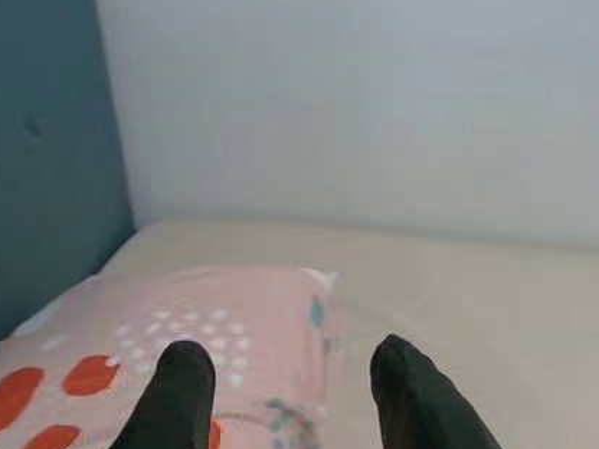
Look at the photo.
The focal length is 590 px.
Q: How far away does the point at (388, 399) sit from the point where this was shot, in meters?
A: Approx. 0.096 m.
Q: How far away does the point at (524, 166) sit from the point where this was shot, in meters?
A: Approx. 0.863 m.
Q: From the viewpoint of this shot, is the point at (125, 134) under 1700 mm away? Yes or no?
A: Yes.
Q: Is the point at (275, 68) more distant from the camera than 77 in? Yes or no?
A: No.
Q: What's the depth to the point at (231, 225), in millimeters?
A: Approx. 957 mm.
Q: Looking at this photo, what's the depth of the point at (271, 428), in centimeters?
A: Approx. 47.3 cm.
